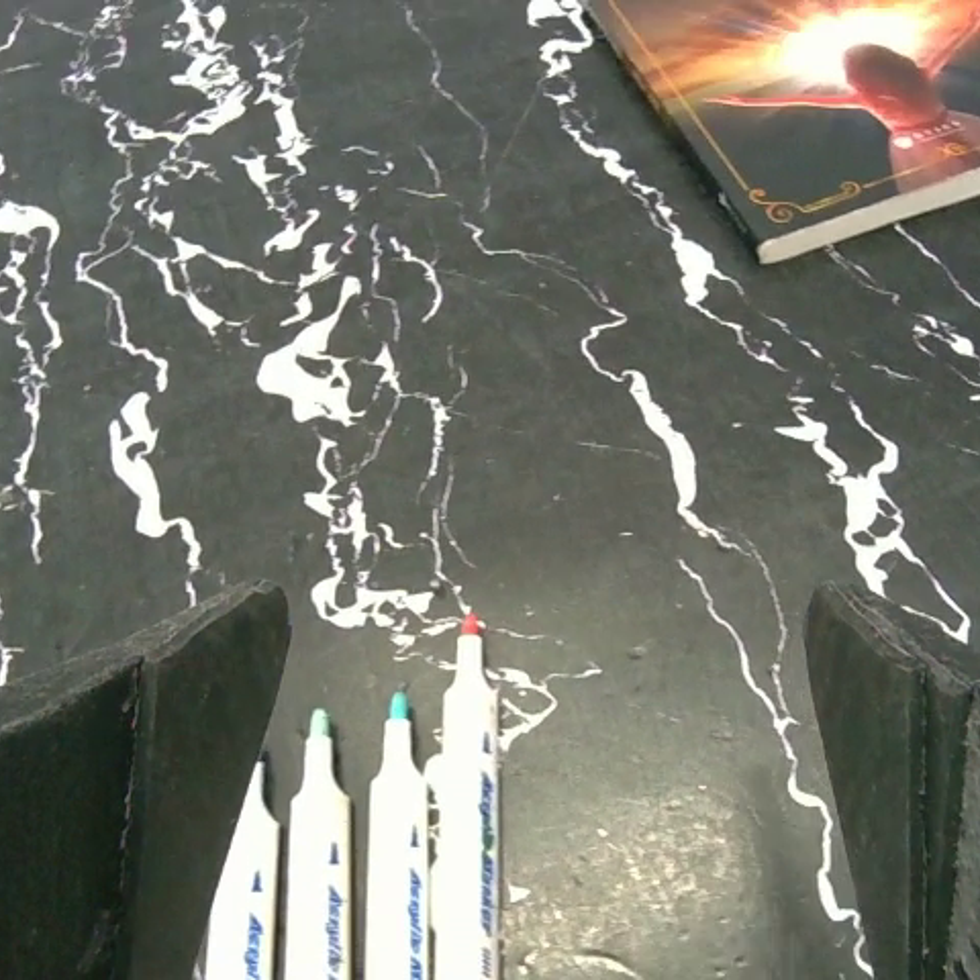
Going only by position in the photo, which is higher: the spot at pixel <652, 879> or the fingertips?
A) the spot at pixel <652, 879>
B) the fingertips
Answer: B)
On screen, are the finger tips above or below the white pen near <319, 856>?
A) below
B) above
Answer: B)
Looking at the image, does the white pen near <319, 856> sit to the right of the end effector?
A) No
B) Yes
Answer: A)
